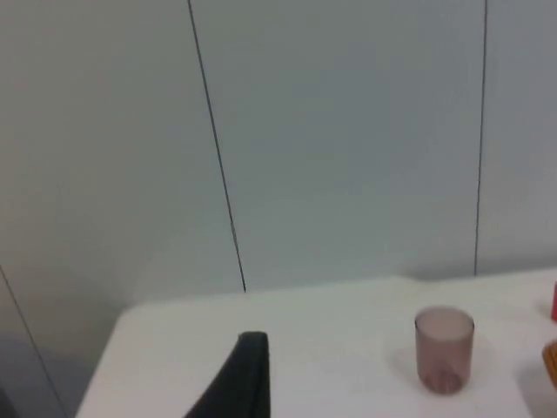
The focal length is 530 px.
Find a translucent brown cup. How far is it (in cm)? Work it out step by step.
Pixel: (444, 326)
Opposite edges: (444, 306), (444, 394)
Apparent size = 394 - 306 = 88 px
Real size ≈ 10.7 cm
Depth = focal length × real size / apparent size = 530 × 10.7 / 88 = 64.4 cm
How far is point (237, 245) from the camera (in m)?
0.90
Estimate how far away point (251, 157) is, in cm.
82.3
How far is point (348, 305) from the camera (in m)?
0.88
